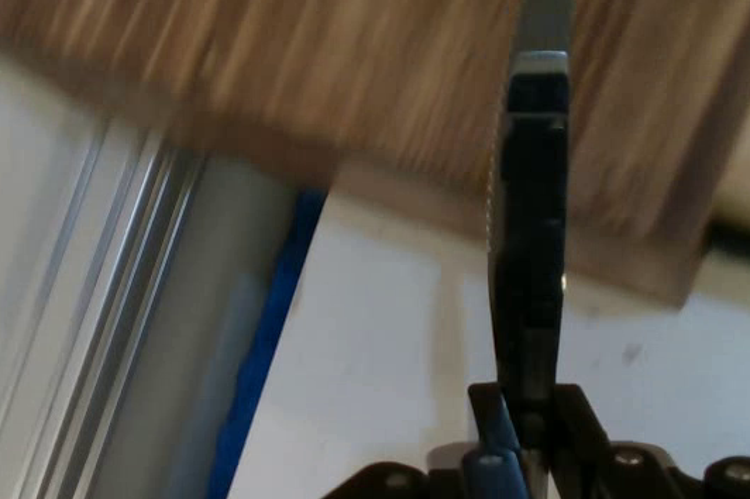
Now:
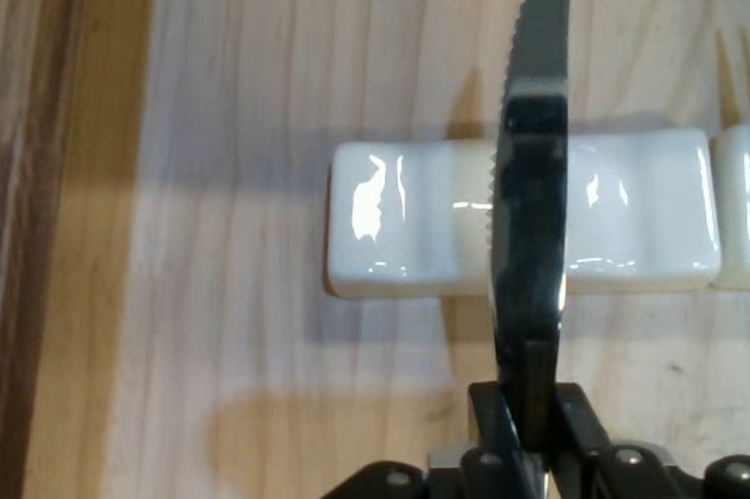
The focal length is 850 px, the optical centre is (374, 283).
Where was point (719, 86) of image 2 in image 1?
out of view
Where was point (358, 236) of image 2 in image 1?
out of view
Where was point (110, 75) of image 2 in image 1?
out of view
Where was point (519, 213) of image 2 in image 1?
moved
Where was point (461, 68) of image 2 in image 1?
out of view
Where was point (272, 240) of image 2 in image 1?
out of view
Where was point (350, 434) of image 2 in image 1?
out of view
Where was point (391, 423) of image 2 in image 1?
out of view
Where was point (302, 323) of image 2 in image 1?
out of view
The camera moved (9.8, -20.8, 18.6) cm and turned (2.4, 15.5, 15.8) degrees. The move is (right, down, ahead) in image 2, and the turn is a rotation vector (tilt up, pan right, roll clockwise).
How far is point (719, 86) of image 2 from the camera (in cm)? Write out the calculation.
Same point in image 1: out of view, so can't triangulate
Depth ≈ 25.0 cm
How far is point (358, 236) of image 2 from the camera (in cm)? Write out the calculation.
Same point in image 1: out of view, so can't triangulate
Depth ≈ 23.6 cm
